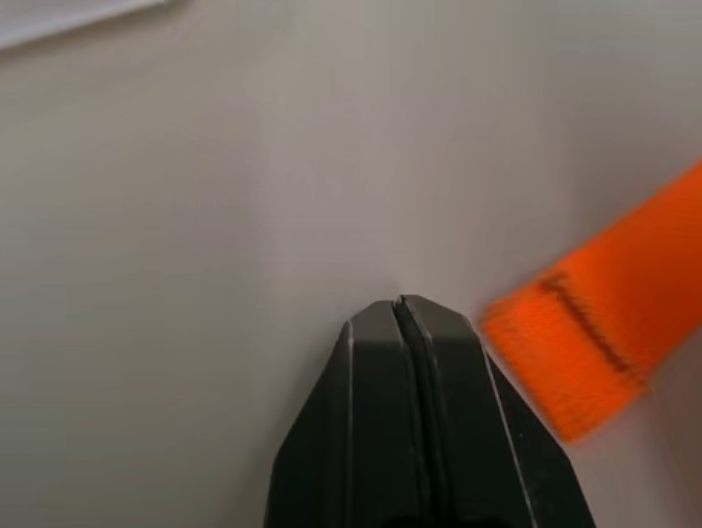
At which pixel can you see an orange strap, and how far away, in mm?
(652, 287), 103 mm

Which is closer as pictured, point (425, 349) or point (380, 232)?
point (425, 349)

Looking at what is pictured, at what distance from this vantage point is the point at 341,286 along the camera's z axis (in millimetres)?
103

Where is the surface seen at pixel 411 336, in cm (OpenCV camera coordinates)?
(0.8, 0.9, 7.7)

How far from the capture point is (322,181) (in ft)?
0.36

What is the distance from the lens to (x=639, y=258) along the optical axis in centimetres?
10.5

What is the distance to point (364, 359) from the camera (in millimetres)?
72

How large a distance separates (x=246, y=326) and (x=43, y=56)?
6.2cm

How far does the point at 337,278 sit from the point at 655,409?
56 millimetres

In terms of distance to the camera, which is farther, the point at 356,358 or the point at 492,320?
the point at 492,320

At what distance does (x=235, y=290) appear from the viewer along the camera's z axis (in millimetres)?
103

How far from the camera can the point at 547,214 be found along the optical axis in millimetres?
107

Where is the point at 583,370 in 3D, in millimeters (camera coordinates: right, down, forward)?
(37, 17, 95)

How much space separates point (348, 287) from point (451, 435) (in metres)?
0.04

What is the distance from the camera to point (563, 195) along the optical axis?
4.29 inches

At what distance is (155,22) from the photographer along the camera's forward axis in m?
0.11
